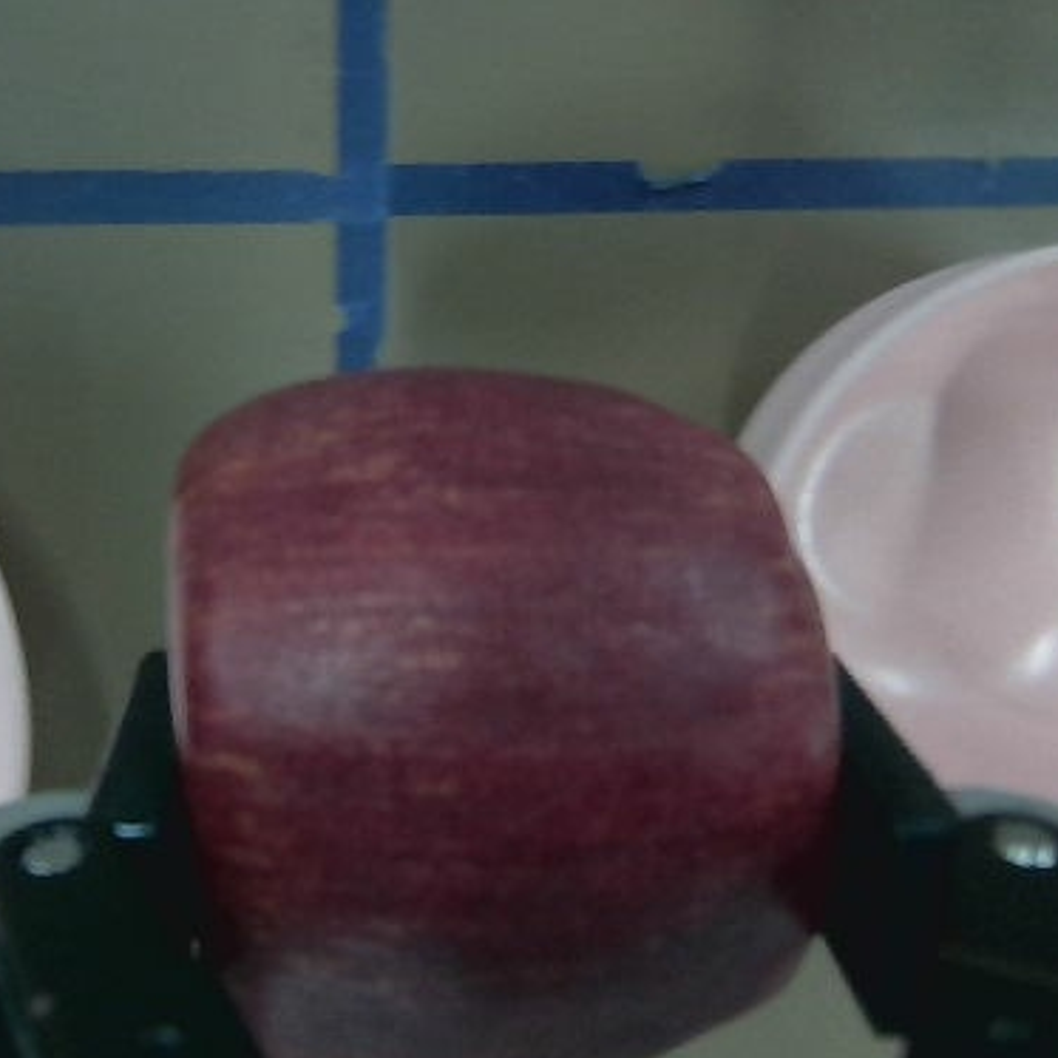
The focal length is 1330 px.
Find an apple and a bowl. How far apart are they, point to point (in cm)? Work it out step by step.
Apple: at (506, 687), depth ≈ 11.6 cm
Bowl: at (1016, 458), depth ≈ 27.6 cm
Offset in the image plane ≈ 12.0 cm
Depth offset = 27.6 - 11.6 = 16.0 cm
Straight-line distance = √(offset in the image plane² + depth offset²) = √(12.0² + 16.0²) = 20.0 cm
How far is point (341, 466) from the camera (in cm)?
13.0
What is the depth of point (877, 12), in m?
0.255
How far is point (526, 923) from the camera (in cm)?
11.4
